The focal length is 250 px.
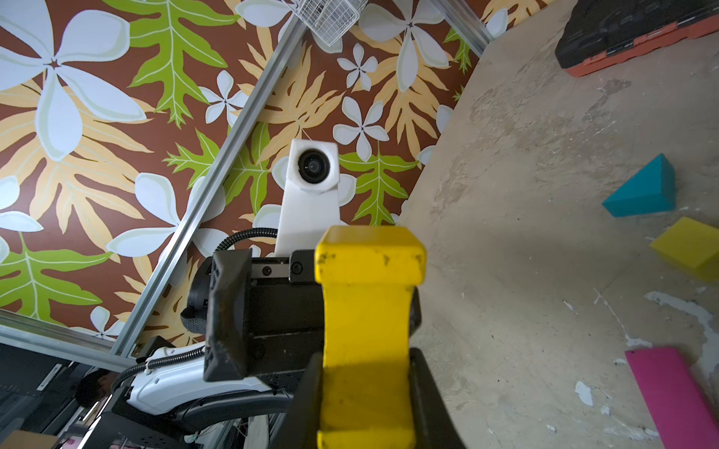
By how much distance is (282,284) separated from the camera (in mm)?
169

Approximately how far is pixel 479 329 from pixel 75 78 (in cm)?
75.8

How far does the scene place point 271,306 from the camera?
0.161m

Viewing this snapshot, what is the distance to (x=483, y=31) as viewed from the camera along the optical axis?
0.665 meters

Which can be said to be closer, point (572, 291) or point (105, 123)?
point (572, 291)

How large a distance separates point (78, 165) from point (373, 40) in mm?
647

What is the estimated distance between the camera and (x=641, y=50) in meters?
0.301

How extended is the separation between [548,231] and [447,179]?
251 millimetres

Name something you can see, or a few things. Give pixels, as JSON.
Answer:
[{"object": "yellow arch block", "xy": [367, 319]}]

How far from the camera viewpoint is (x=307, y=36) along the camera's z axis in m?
0.557

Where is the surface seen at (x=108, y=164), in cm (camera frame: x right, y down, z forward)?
(-47.1, -10.4, 47.5)

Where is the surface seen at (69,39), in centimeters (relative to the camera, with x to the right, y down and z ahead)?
(-49.6, -29.5, 43.4)

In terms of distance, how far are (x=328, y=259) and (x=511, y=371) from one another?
0.311 metres

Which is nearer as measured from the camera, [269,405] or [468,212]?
[269,405]

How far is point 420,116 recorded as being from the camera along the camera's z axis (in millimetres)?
684

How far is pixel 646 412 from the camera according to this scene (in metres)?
0.191

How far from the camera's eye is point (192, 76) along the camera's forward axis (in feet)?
1.631

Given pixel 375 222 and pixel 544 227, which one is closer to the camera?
pixel 544 227
